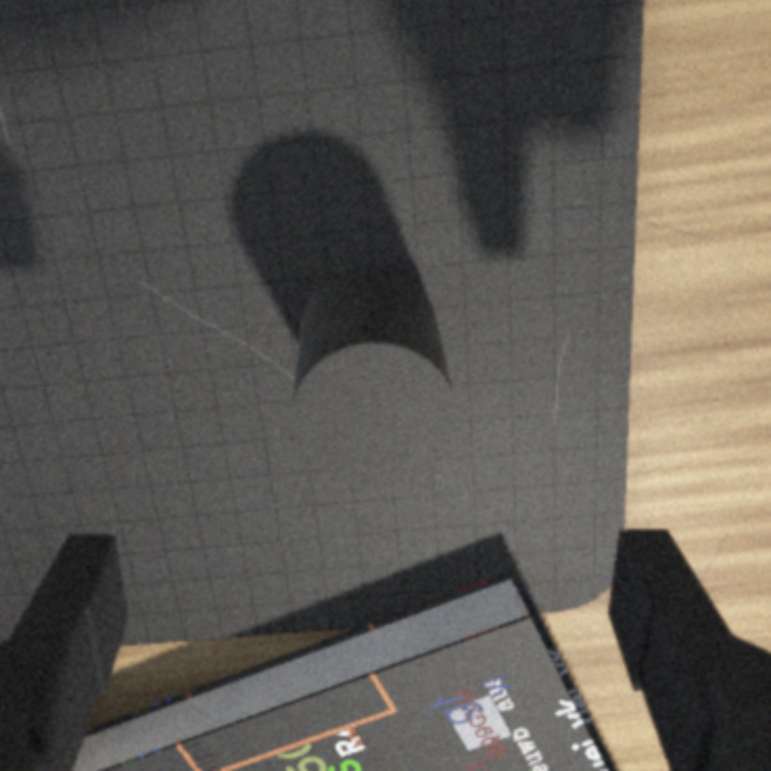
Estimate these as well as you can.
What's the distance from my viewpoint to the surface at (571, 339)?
7.1 inches
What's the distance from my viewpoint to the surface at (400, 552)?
8.0 inches
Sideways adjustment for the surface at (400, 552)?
0.3 inches right
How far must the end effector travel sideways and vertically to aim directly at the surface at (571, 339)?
1.5 inches right and 0.5 inches up
